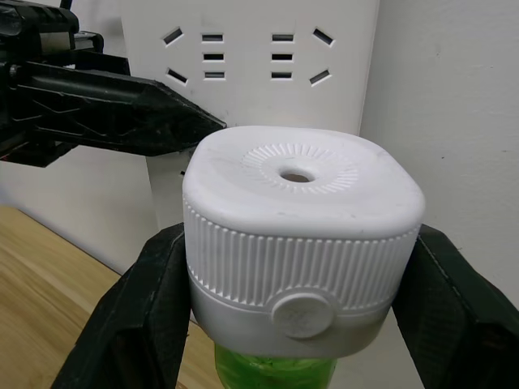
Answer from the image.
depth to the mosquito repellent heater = 6.1 cm
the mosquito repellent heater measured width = 5.1 cm
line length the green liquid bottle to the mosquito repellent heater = 4.6 cm
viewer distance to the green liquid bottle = 8.6 cm
